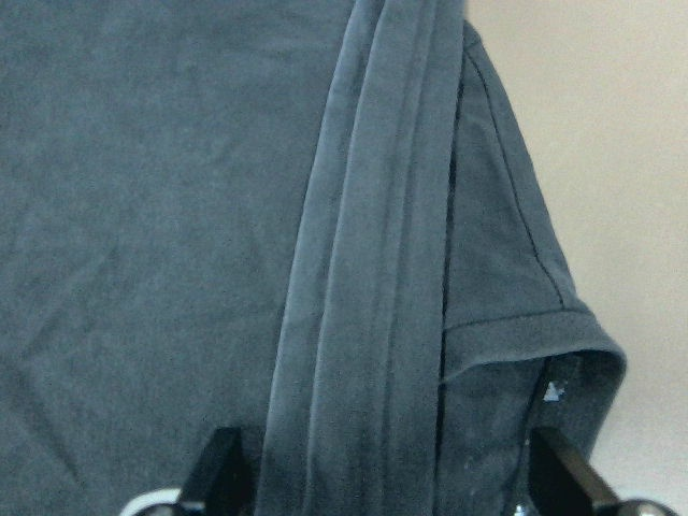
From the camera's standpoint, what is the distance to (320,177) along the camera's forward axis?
180 millimetres

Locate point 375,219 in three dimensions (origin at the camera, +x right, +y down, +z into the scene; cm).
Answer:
(1.1, -1.3, 17.3)

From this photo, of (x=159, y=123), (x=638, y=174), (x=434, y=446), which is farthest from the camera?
(x=638, y=174)

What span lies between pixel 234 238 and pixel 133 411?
0.062m

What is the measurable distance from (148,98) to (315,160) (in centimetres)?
6.8

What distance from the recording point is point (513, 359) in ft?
0.546

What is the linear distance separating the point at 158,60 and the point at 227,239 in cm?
8.1

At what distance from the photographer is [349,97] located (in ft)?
0.631

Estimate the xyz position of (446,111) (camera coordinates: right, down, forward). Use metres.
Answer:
(0.040, -0.057, 0.196)

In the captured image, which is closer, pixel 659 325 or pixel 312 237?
pixel 312 237

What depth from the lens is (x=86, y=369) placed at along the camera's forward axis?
0.150 metres

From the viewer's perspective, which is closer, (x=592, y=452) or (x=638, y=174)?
(x=592, y=452)

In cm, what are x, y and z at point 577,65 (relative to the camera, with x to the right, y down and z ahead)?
(11.5, -9.4, 24.5)

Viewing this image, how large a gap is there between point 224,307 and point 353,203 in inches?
2.23

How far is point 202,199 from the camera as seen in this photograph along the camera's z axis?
175 millimetres

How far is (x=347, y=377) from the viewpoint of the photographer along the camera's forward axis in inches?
6.05

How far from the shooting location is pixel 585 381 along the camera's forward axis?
171 millimetres

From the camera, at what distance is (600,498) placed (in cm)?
10.8

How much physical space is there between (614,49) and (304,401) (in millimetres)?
233

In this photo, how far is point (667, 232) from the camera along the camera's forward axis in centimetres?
21.4

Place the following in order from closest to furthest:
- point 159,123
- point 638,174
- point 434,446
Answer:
point 434,446, point 159,123, point 638,174

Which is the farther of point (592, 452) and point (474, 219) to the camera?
point (474, 219)
